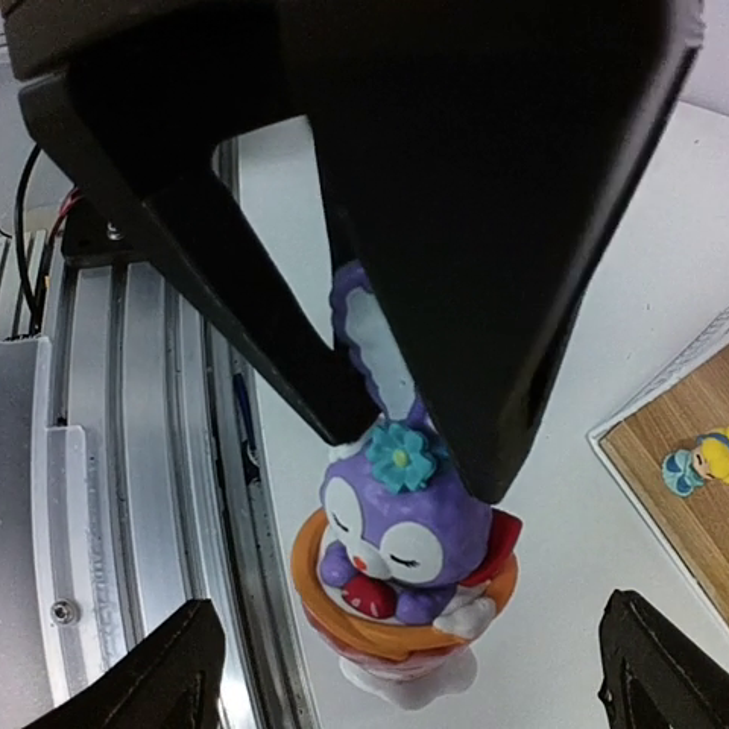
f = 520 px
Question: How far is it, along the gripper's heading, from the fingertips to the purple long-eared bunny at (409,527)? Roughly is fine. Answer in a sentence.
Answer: The remaining forward travel before the fingers are even with the purple long-eared bunny at (409,527) is 1 centimeter.

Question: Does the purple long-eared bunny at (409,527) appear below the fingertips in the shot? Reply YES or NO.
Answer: NO.

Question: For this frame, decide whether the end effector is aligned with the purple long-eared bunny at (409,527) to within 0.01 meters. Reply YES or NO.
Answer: NO

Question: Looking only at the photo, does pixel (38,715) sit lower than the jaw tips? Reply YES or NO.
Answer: YES.

